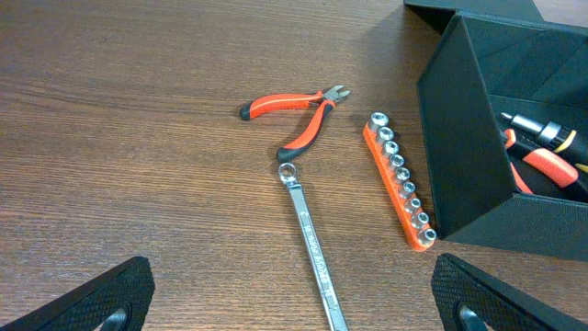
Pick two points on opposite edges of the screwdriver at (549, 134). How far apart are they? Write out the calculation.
True span: about 2.4 cm
Edges: (542, 146), (556, 123)
Span in the image = sqrt((556 - 542)^2 + (146 - 123)^2) = 27 px
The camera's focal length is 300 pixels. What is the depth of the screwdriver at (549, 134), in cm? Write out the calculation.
Distance = focal length * true span / span in the image = 300 * 2.4 / 27 = 26.7 cm
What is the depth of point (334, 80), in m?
0.319
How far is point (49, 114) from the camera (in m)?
0.261
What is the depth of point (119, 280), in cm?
7.8
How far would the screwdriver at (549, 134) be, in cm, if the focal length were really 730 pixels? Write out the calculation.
Distance = focal length * true span / span in the image = 730 * 2.4 / 27 = 64.9 cm
